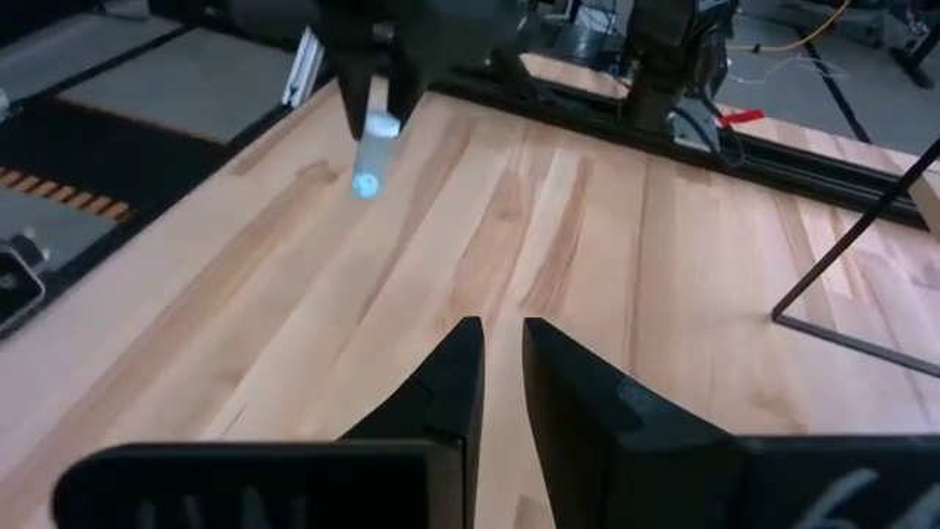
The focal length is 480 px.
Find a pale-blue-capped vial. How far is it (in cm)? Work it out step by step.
Pixel: (384, 125)
Edges: (363, 199), (386, 112)
Span in pixels = sqrt((386 - 363)^2 + (199 - 112)^2) = 90 px
True span ≈ 6.7 cm
Distance = focal length * true span / span in pixels = 480 * 6.7 / 90 = 35.7 cm
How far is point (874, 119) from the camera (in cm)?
281.4
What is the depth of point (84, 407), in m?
0.267
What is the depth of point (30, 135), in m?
1.887
